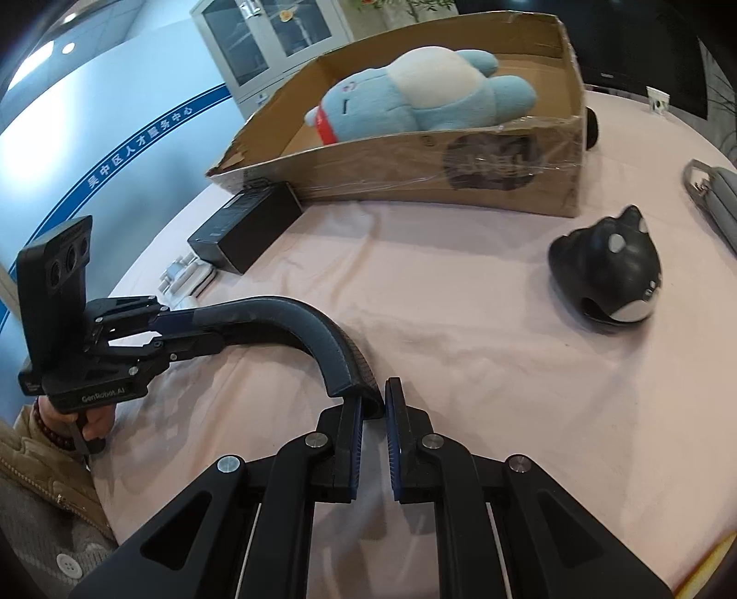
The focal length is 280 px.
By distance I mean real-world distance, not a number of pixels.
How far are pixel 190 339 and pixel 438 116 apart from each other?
243 mm

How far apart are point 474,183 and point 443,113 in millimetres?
68

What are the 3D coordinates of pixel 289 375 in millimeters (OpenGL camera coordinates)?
(-47, -38, -156)

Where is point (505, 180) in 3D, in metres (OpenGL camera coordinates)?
(0.087, 0.083, -0.154)

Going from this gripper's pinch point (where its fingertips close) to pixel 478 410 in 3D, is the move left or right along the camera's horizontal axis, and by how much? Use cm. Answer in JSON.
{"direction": "right", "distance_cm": 4.5}

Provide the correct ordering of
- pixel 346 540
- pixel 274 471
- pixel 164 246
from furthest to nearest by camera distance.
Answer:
1. pixel 164 246
2. pixel 346 540
3. pixel 274 471

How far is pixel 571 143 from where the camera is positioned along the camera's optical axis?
0.107 metres

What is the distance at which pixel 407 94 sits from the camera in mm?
175

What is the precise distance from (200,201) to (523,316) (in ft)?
2.337

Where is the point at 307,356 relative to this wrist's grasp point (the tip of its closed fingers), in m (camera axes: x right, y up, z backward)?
(-0.038, 0.009, -0.031)

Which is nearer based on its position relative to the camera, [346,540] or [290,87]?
[346,540]

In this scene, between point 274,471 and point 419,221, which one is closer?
point 274,471

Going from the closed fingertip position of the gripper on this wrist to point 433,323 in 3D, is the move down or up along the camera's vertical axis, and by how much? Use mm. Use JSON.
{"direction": "up", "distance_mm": 29}

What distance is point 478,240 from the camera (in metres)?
0.175

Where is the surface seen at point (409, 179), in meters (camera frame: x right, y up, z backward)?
(0.029, 0.097, -0.194)

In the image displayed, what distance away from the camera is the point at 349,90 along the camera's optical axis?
0.187 meters

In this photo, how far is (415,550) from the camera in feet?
0.259

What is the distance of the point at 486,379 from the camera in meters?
0.118

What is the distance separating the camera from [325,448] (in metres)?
0.074

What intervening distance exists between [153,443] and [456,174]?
0.296 meters

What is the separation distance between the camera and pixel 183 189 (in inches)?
45.80

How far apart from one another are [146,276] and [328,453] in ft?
1.714

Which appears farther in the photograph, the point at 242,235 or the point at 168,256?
the point at 168,256

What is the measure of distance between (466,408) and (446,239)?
11.7cm

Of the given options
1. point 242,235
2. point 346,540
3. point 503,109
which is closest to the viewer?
point 346,540

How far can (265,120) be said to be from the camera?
34.6 centimetres

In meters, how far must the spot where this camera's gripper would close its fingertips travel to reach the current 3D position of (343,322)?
0.052
